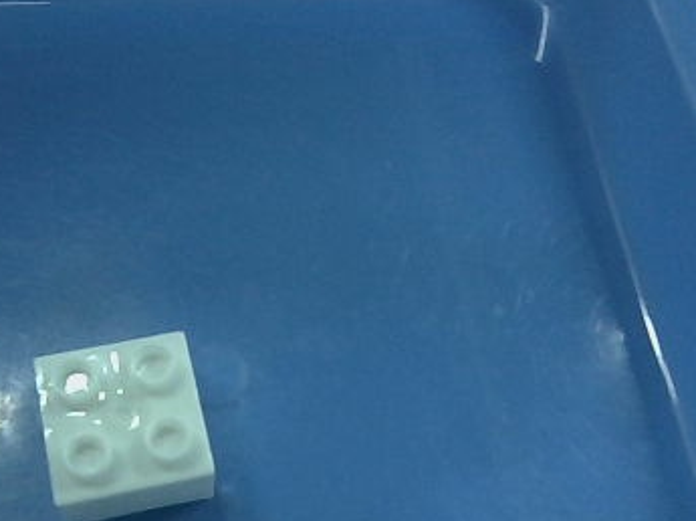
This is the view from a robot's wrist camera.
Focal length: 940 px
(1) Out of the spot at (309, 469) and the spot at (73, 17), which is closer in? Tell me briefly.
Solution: The closer one is the spot at (309, 469).
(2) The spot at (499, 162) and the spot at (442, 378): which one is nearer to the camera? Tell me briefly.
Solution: Closer: the spot at (442, 378)
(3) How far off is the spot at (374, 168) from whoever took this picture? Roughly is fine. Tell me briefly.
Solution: Depth: 25 cm.
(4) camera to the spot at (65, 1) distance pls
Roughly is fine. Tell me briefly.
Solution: That's 26 cm.
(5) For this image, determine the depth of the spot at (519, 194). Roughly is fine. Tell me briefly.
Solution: The camera is 25 cm from the spot at (519, 194).
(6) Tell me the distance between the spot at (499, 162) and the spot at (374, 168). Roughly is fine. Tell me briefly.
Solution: 3 cm or so.
